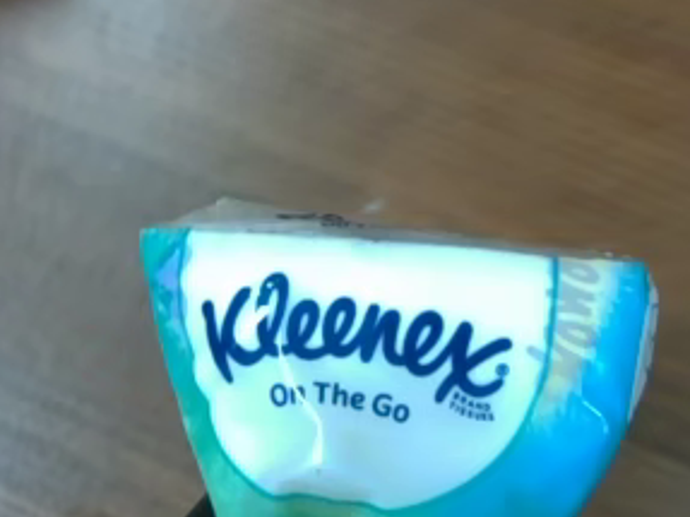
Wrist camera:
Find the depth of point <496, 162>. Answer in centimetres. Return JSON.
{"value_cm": 15.0}
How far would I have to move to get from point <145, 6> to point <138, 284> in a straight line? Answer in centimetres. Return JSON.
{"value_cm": 5.8}
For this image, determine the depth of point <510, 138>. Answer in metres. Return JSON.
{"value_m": 0.150}
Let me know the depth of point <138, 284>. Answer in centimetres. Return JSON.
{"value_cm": 16.5}
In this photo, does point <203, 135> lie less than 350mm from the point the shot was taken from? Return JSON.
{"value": true}
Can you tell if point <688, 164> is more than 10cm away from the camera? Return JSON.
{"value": true}
